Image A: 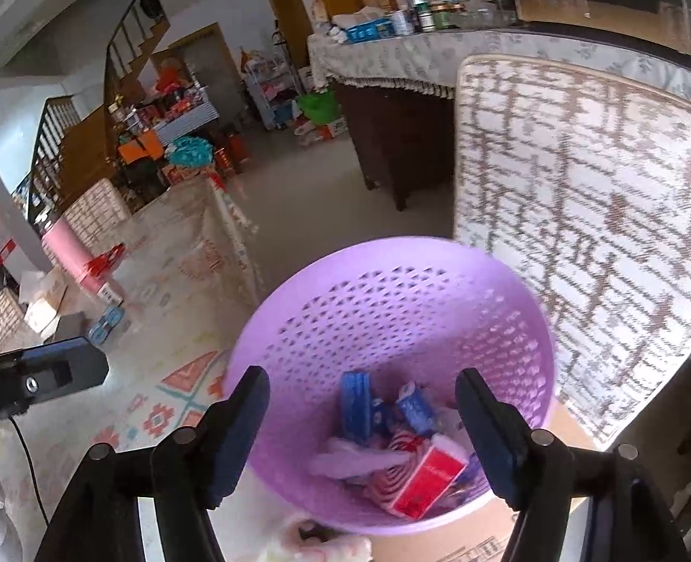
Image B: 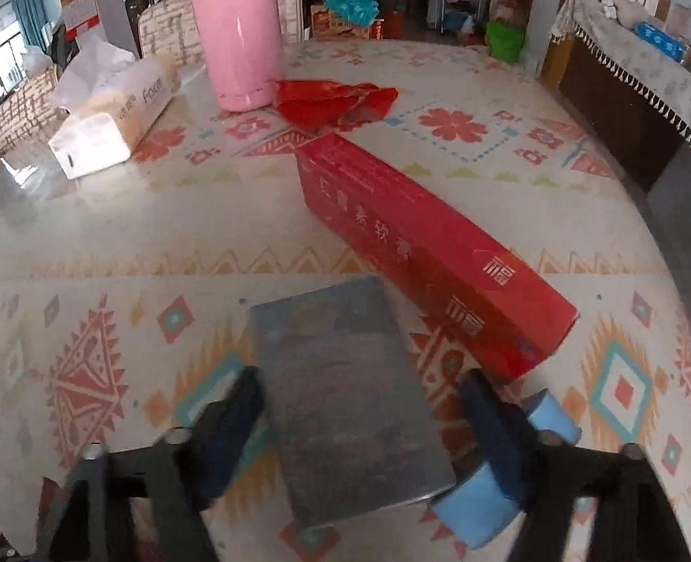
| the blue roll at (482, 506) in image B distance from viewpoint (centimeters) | 7.9 |
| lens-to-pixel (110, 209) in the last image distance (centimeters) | 19.1 |
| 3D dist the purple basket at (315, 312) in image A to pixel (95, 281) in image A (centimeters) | 52.3 |
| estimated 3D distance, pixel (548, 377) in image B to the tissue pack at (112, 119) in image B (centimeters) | 33.4 |
